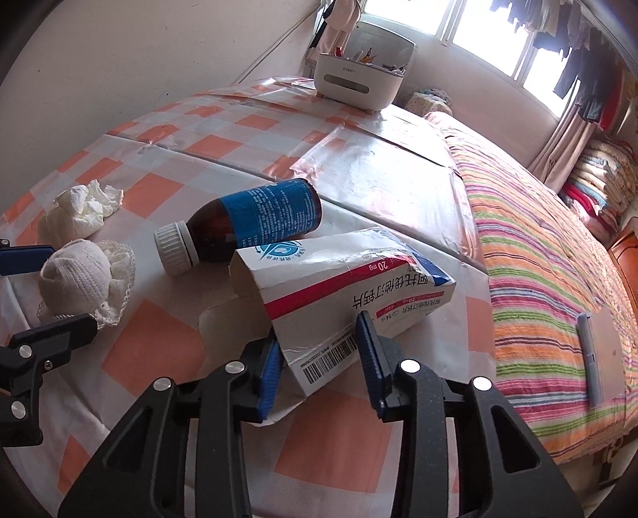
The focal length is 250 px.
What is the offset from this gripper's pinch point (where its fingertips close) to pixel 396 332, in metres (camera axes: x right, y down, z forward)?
(0.044, 0.006, 0.008)

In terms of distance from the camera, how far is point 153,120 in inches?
11.35

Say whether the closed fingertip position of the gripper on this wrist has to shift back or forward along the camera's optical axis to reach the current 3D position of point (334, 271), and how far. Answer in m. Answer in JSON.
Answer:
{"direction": "back", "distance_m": 0.021}

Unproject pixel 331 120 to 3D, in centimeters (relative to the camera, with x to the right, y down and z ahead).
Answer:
(2.0, -25.4, 39.0)

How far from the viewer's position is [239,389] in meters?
0.069

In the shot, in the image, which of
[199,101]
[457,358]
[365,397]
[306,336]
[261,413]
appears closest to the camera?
[261,413]

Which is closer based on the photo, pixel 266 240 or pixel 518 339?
pixel 266 240

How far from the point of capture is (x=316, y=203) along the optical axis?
166 mm

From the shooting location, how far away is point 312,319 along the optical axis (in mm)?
102

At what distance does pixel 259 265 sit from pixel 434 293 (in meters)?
0.109

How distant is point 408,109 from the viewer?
1.677 meters

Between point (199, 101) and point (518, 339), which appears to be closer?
point (518, 339)

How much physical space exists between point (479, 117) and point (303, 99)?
222.6 cm

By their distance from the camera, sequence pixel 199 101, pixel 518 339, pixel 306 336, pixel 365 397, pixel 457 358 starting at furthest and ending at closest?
pixel 199 101, pixel 518 339, pixel 457 358, pixel 365 397, pixel 306 336

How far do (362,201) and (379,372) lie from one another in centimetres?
19.5

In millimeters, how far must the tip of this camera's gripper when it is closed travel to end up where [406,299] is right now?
50

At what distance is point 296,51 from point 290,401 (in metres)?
1.428

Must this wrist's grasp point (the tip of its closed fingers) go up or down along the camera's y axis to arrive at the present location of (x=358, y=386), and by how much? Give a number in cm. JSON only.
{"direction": "down", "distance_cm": 3.5}

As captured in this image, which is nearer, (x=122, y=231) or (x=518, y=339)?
(x=122, y=231)

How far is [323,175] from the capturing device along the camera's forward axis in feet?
0.845

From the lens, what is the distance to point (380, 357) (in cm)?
8.2

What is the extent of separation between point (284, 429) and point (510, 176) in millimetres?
827

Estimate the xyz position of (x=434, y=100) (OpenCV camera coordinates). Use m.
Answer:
(0.933, -1.328, 1.535)

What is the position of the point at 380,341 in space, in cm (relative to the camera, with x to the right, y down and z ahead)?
(2.4, 3.2, 9.3)

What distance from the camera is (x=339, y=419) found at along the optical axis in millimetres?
112

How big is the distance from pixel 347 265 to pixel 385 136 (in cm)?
38.7

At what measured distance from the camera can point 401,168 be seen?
1.052 ft
